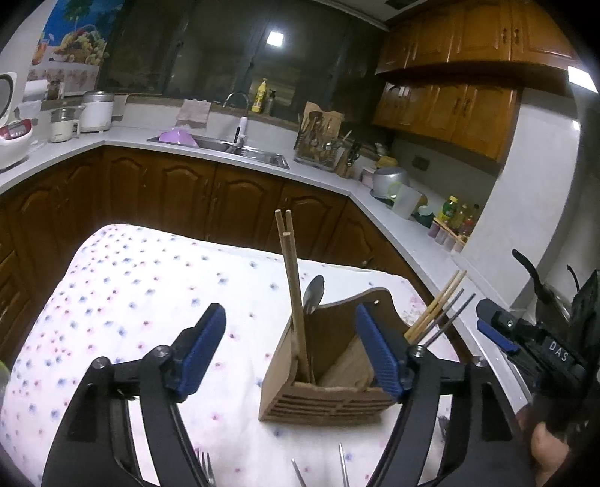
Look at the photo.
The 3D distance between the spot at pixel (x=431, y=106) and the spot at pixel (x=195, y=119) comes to 1.50 meters.
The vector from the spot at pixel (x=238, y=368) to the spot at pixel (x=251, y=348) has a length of 0.04 meters.
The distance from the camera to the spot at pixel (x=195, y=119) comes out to 1.34 meters.
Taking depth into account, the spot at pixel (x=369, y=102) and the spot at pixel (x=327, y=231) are 1.19 meters apart.
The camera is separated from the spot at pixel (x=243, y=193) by 1.15 meters.
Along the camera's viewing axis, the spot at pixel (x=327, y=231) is 1.31 meters out.
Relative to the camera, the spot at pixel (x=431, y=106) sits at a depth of 0.93 meters.
